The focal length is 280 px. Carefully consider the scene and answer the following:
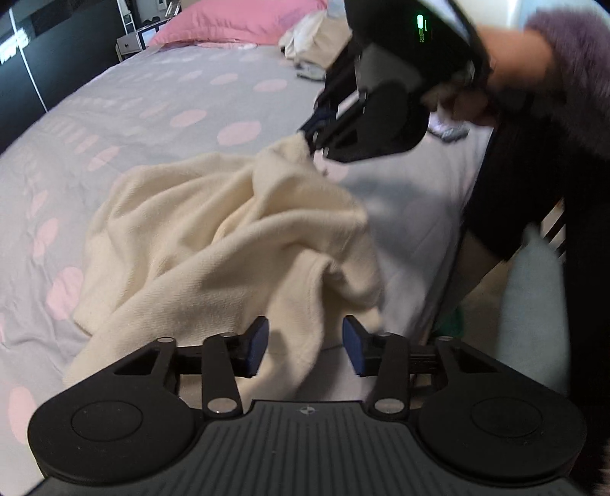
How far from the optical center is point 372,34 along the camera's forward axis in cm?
9.6

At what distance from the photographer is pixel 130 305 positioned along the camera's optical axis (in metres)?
0.132

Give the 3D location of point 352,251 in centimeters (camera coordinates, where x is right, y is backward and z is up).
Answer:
(2.9, -18.7, 0.3)

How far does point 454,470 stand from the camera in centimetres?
4.1

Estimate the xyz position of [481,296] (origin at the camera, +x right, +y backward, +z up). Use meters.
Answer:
(0.531, -0.759, -0.124)

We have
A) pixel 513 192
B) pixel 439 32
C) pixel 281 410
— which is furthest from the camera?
pixel 513 192

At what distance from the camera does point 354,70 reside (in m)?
0.184

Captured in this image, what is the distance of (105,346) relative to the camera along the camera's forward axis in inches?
4.91

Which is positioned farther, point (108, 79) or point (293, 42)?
point (108, 79)

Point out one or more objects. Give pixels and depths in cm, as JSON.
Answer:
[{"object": "bed", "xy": [152, 102], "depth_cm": 54.0}, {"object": "pink pillow", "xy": [236, 19], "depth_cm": 75.7}, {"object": "cream sweater", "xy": [228, 244], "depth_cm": 15.4}]

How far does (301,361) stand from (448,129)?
0.403 metres

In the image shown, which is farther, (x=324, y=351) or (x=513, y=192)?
(x=513, y=192)

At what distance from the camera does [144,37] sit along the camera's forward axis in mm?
1182

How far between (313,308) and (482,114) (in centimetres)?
17.1

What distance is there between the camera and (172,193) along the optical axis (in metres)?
0.184

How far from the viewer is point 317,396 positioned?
193 mm

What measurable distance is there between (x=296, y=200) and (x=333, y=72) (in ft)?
0.410

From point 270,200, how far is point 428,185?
227 millimetres
